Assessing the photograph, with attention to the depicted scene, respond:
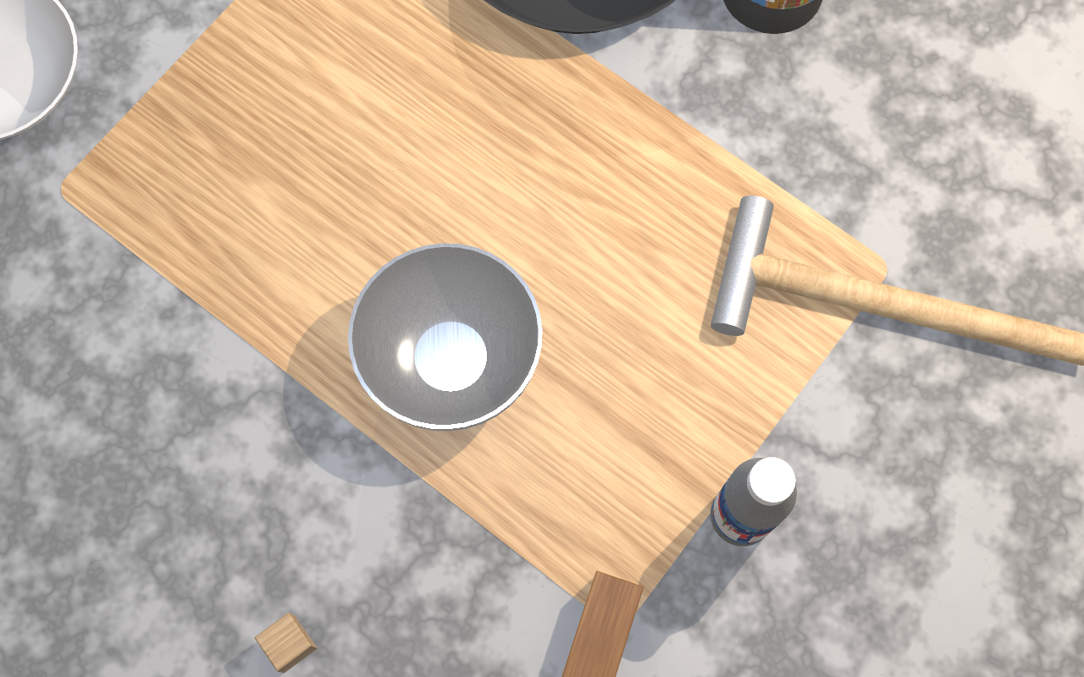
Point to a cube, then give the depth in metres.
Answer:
(285, 642), 0.963 metres

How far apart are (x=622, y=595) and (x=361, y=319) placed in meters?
0.282

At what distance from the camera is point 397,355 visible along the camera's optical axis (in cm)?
104.6

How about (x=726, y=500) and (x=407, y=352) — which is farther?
(x=407, y=352)

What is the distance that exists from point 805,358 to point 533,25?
1.161 ft

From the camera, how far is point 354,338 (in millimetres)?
1000

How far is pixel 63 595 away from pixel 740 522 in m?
0.505

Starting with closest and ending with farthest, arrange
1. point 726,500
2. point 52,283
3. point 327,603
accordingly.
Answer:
1. point 726,500
2. point 327,603
3. point 52,283

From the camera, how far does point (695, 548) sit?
3.319ft

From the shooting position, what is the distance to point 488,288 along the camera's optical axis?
1.044 m

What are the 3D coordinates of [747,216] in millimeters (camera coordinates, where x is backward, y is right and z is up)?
(-1061, 163, 97)

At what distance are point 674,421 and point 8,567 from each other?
1.695ft

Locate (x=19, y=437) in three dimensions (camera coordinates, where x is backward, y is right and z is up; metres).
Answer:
(-1.038, -0.405, -0.076)

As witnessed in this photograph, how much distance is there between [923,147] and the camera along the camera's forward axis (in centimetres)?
110.6

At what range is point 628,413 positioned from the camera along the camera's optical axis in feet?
3.416

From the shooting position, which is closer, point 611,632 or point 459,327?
point 611,632

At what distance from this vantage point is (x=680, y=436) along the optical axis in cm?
103.6

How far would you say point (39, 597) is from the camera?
3.288 ft

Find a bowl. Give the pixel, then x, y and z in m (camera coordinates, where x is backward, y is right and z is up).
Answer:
[445,337], at (-1.055, -0.076, 0.001)
